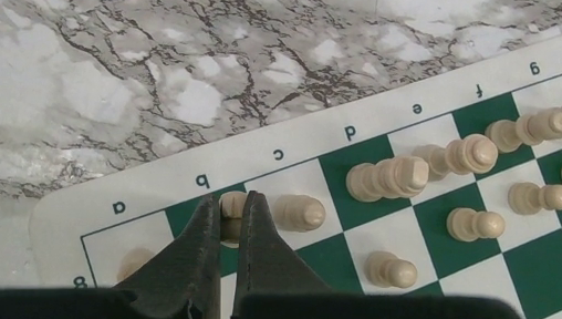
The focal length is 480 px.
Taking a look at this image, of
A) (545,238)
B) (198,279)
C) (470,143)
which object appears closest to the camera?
(198,279)

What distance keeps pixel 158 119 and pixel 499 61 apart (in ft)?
0.581

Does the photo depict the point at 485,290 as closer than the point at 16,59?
No

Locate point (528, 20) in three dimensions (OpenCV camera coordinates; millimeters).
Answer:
(134, -75, 262)

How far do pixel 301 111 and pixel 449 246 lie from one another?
0.097 metres

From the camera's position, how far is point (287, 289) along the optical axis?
0.260ft

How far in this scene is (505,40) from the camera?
25.8cm

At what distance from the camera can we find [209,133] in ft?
0.717

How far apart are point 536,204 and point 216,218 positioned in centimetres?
17.9

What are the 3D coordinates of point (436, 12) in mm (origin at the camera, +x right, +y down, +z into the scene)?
(81, -76, 251)

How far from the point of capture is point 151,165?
21.0 centimetres

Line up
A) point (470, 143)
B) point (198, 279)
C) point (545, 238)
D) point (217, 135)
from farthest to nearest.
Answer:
point (545, 238), point (217, 135), point (470, 143), point (198, 279)

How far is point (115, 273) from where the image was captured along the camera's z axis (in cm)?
20.2

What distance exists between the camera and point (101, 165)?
0.206 meters

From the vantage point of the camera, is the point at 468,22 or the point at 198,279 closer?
the point at 198,279

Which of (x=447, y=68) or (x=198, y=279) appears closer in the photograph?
(x=198, y=279)

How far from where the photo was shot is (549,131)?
0.212 meters

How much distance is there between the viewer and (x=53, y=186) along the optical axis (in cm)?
20.1

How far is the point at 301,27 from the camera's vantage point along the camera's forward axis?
0.768 ft

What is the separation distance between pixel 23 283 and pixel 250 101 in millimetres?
125

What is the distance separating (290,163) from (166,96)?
0.064m

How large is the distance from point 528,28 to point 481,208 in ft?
0.339

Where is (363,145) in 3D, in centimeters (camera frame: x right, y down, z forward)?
(3.9, -0.7, 23.2)
